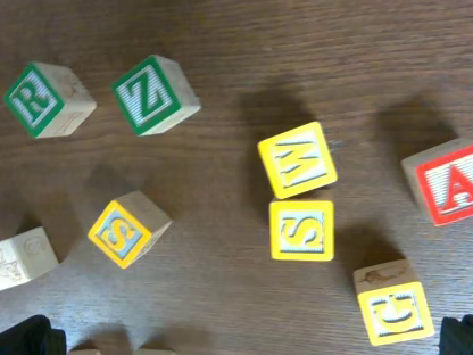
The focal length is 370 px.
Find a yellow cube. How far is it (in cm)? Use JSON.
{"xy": [295, 151], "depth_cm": 17.5}
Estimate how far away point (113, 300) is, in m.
0.258
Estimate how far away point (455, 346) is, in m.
0.087
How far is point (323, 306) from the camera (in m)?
0.222
